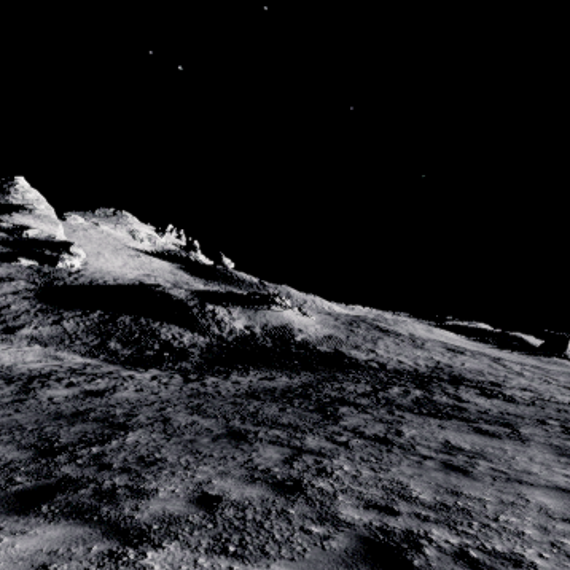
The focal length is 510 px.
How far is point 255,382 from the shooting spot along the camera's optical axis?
19.6 m

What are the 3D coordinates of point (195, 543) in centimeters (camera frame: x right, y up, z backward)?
(-79, -237, -475)

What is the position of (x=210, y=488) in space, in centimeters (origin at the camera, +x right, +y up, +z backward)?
(-88, -255, -648)

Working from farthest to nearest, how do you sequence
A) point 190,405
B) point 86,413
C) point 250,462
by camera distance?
point 190,405 → point 86,413 → point 250,462

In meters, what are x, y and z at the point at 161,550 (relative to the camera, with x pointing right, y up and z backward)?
(-1.04, -2.32, -4.57)

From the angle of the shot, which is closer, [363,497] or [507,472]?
[363,497]

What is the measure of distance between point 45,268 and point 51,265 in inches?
45.5

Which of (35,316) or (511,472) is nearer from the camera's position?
(511,472)

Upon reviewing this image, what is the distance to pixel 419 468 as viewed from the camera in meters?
7.78

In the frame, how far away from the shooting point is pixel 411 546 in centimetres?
456

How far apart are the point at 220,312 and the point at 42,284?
58.8 feet

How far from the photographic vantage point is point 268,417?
12163 mm

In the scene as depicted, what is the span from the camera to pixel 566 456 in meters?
9.49

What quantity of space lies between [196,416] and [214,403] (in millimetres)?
2010

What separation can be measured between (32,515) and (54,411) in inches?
274

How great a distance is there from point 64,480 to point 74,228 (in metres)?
81.1

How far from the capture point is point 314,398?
15.6 metres

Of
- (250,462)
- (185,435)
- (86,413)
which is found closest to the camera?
(250,462)

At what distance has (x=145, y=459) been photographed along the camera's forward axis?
8.02m

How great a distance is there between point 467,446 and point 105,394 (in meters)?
10.1

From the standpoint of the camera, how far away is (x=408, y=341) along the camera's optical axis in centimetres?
4325

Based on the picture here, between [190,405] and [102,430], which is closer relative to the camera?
[102,430]

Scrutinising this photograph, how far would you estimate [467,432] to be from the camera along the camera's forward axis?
11.4 m
